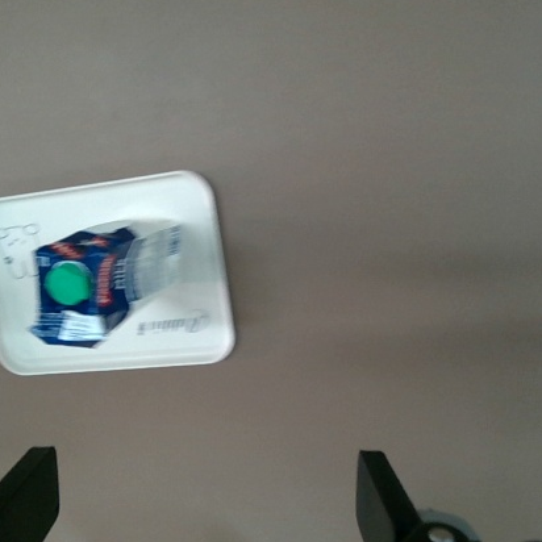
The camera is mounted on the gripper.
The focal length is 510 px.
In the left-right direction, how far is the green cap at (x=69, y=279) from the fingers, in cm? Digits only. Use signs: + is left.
12.6
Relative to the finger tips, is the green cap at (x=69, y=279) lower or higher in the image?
higher
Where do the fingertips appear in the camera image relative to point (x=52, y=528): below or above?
above
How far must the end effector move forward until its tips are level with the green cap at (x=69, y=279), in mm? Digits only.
240
